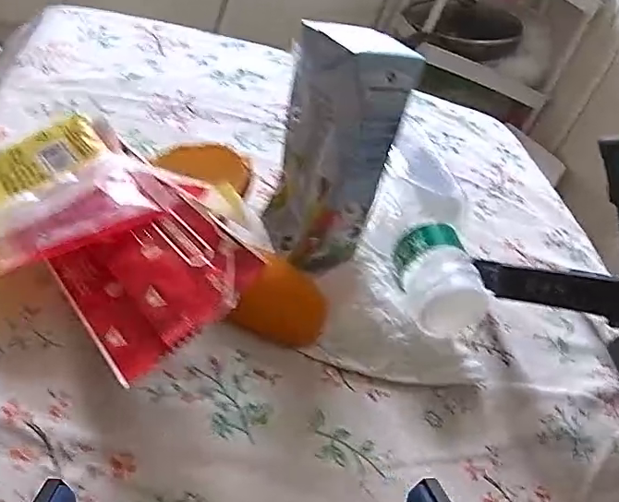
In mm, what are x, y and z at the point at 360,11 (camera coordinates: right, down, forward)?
(136, -585, 1300)

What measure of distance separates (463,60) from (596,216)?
1.378 ft

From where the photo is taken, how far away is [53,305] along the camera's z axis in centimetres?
22.0

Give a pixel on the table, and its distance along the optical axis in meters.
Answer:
(242, 481), 0.197 meters

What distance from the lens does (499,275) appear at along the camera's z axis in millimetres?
294

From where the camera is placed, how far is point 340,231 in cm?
28.8

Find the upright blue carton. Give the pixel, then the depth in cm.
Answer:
(348, 139), 25.8 cm

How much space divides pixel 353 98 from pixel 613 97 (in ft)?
3.490

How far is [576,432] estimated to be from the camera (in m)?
0.290

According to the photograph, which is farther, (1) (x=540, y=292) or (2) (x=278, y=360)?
(1) (x=540, y=292)

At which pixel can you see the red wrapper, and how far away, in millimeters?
(150, 287), 209 millimeters

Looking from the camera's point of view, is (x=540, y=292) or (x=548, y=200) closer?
(x=540, y=292)

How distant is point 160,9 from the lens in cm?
123.1

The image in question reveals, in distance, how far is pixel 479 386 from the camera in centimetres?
28.8

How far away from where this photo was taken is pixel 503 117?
127.2cm

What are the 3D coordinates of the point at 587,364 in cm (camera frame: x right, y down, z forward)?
(18.7, 6.8, 34.4)

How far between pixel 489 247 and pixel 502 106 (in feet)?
3.188

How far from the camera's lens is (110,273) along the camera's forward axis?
218 mm

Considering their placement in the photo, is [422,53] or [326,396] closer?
[326,396]

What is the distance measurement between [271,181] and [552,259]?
0.237 meters
